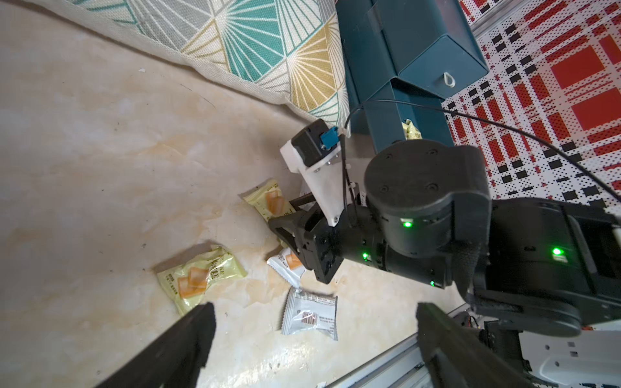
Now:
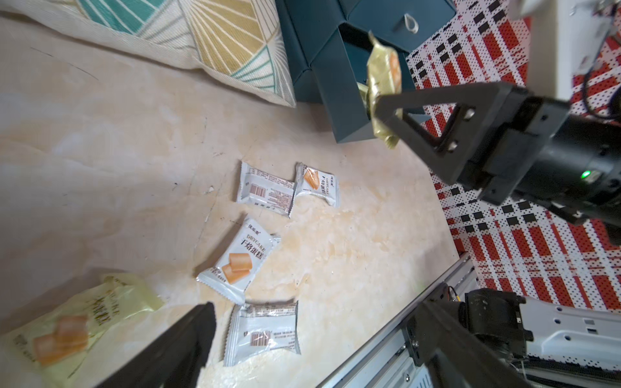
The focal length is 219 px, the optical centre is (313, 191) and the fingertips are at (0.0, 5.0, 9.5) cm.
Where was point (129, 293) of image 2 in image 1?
[230, 261]
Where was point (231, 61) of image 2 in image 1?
[311, 102]
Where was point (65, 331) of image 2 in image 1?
[194, 278]
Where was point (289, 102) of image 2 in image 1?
[346, 133]
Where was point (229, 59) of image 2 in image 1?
[310, 100]
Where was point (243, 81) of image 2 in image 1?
[315, 116]
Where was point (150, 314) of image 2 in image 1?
[236, 280]
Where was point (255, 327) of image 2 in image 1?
[306, 307]
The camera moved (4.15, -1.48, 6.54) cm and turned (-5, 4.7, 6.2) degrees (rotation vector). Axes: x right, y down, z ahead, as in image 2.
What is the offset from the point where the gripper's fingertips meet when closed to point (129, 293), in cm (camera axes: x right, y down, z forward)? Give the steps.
Match in image 1: (230, 261)
Lens distortion: small
With the camera's turn undone = (230, 261) rotated by (5, -4.7, -6.2) degrees = (218, 252)
Shift in x = 218 - 129 = 89 px
Pixels from centre = 218 - 313 = -95 px
Depth = (focal length * move right - pixels from centre * move ahead) / shift = (219 * 4.15 - (-95) * 6.54) / 89 = (908.85 - (-621.3)) / 89 = 1530.15 / 89 = 17.2 cm
Right of the camera: about -14.5 cm
Down from the camera: about 7.6 cm
Offset = (right, down, depth) - fingertips = (-14.5, 7.6, 17.2) - (0.0, 5.0, 9.5) = (-14.5, 2.6, 7.7) cm
Between the fingers? no
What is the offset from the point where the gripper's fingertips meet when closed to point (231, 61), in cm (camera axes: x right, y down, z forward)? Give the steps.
Match in image 1: (311, 102)
Lens distortion: small
With the camera's turn undone = (311, 102) rotated by (5, -4.7, -6.2) degrees = (281, 80)
Shift in x = 281 - 231 = 50 px
Pixels from centre = 281 - 313 = -32 px
Depth = (focal length * move right - pixels from centre * move ahead) / shift = (219 * 4.15 - (-32) * 6.54) / 50 = (908.85 - (-209.28)) / 50 = 1118.13 / 50 = 22.4 cm
Right of the camera: about -8.4 cm
Down from the camera: about -12.5 cm
Offset = (right, down, depth) - fingertips = (-8.4, -12.5, 22.4) - (0.0, 5.0, 9.5) = (-8.4, -17.5, 12.9) cm
Between the fingers? no
